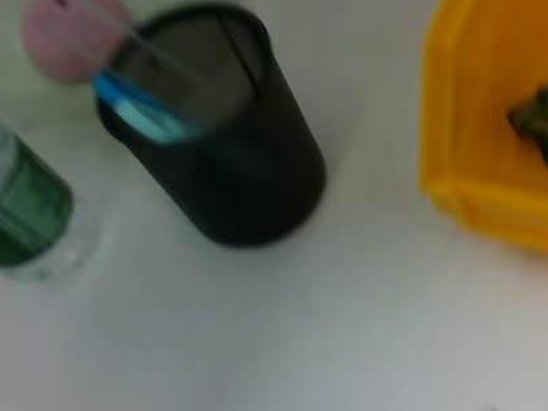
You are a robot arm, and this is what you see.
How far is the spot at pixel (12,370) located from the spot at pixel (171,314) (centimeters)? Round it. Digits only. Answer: 9
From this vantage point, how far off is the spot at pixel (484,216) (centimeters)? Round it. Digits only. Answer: 35
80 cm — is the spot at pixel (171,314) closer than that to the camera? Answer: yes
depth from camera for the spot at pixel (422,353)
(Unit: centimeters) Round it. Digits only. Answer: 37
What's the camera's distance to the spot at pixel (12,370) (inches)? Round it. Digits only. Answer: 17
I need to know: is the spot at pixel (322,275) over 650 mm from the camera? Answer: no
